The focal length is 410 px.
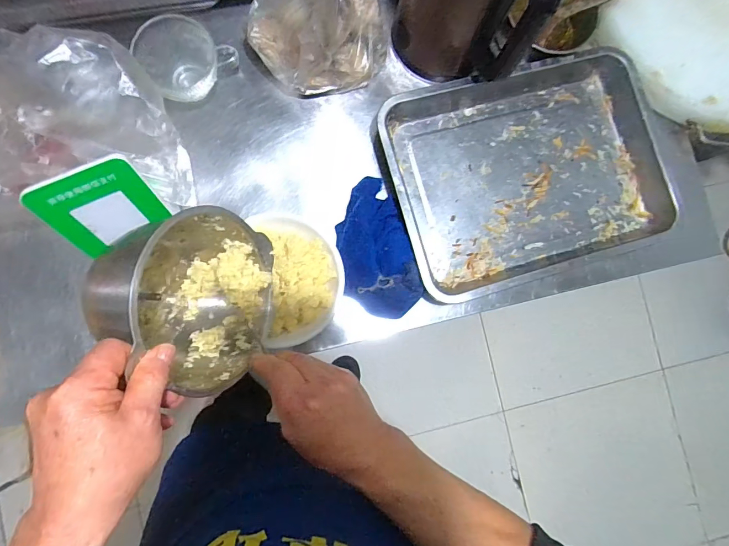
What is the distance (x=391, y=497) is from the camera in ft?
1.161

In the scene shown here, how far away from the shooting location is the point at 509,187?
1.998ft

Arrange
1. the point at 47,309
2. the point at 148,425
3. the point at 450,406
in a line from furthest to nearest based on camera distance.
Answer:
the point at 450,406 → the point at 47,309 → the point at 148,425

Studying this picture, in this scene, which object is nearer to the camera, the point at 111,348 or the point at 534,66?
the point at 111,348

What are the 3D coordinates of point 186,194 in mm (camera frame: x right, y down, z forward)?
(-220, -97, 503)

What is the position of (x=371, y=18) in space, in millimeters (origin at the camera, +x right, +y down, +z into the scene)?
(9, -349, 557)

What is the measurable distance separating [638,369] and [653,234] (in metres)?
1.189

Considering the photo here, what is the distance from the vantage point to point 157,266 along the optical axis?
1.451 feet

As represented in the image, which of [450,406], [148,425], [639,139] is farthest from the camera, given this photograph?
[450,406]

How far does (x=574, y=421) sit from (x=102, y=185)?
187.2 centimetres

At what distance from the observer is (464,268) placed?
1.918 feet

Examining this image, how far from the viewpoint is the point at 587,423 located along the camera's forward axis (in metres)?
1.702

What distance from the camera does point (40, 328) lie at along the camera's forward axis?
21.25 inches

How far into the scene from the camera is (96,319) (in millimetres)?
372

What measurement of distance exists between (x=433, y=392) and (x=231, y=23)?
52.64 inches

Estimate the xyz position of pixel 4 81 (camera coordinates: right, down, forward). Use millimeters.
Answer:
(-398, -211, 450)

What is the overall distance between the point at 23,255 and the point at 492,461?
1440 millimetres

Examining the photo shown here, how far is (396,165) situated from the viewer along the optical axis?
55.3cm

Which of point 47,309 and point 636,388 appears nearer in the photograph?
point 47,309

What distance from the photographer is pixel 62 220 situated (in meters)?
0.439

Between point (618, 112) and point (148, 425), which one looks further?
point (618, 112)

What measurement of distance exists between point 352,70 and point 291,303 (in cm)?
33.4

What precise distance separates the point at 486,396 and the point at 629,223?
95.9 centimetres
